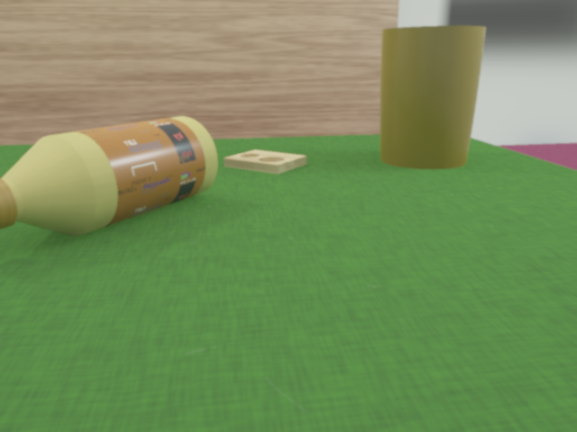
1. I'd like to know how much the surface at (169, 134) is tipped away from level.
41°
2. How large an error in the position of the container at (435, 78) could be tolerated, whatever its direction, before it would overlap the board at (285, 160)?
85 millimetres
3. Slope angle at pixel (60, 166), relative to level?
55°
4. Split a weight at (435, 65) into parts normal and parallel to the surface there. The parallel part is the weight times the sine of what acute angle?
89°
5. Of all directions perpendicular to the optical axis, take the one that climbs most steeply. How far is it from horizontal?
72°
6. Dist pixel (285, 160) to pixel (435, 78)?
168 millimetres
